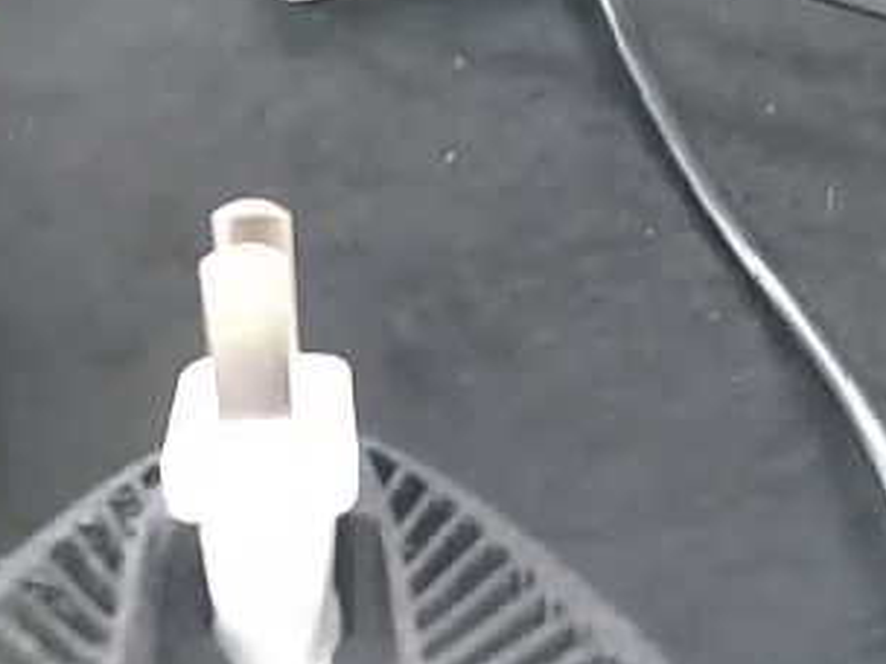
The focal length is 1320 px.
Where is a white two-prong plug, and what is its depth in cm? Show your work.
Location: (260, 447)
Edges: (170, 511), (348, 511)
Size in pixels = 348 - 170 = 178 px
Real size ~ 1.6 cm
Depth = focal length * real size / size in pixels = 1320 * 1.6 / 178 = 11.9 cm
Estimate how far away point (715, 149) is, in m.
0.21
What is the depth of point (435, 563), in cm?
10.8
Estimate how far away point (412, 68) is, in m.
0.22
